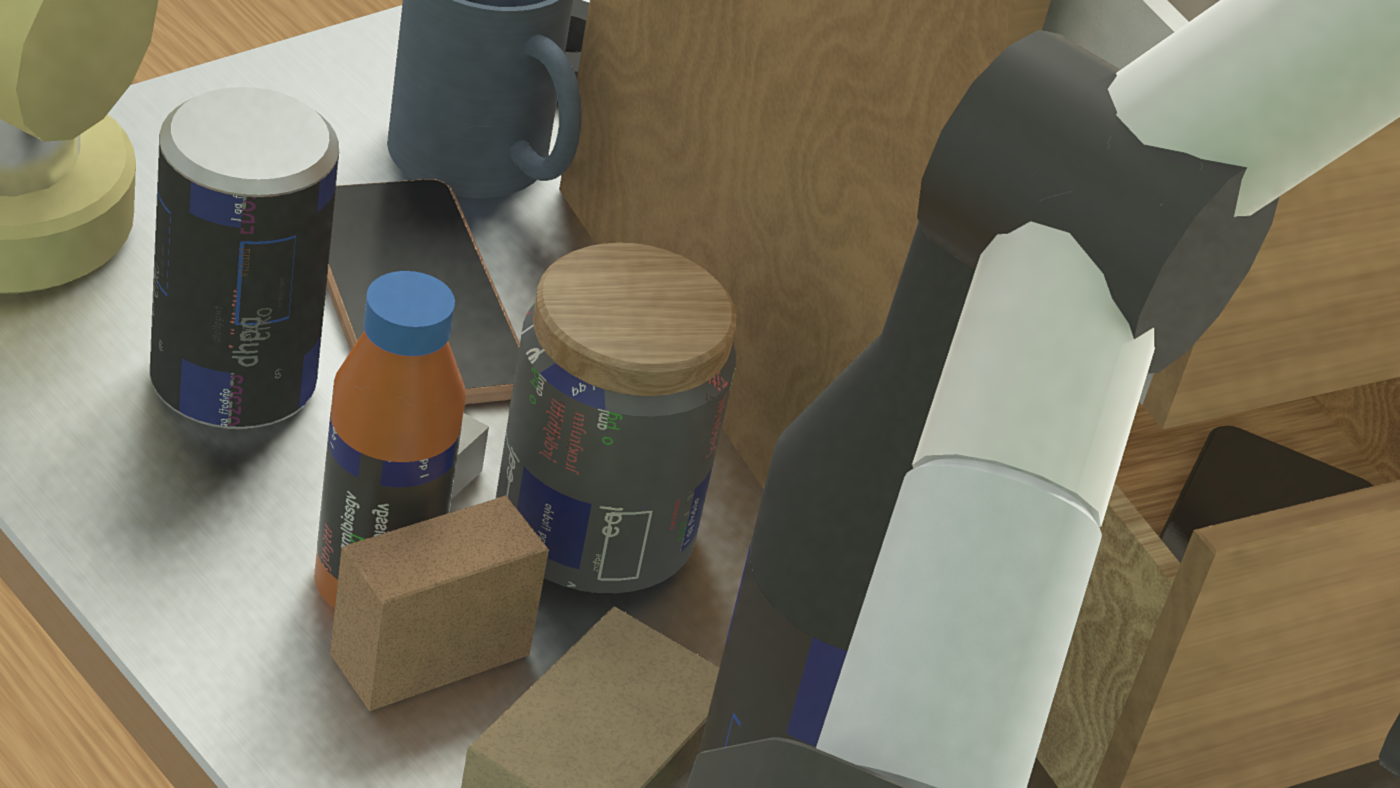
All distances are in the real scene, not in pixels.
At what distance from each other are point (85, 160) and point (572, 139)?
20.3 centimetres

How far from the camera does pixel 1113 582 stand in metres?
0.887

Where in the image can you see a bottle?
[391,421]

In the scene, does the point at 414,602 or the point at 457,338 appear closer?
the point at 414,602

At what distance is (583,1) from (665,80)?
21.6 cm

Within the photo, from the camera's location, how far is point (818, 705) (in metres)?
0.799

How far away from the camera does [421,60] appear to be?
1.136 m

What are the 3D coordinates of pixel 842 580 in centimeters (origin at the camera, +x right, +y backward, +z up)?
(4.1, -76.7, -5.4)

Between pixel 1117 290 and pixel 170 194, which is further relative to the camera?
pixel 170 194

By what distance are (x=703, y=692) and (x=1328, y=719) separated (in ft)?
0.730

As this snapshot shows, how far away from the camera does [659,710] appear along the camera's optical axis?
925 mm

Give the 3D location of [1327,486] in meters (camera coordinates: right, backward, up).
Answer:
(0.257, -1.077, -0.038)

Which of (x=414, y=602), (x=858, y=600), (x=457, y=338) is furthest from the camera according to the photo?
(x=457, y=338)

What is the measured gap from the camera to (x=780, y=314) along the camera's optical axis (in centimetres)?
101.8

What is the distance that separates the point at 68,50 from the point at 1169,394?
0.450m

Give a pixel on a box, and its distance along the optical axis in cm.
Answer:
(437,601), 91.4 cm

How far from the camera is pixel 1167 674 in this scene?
2.840ft

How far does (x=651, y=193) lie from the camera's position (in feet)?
3.614

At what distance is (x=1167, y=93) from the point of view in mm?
546
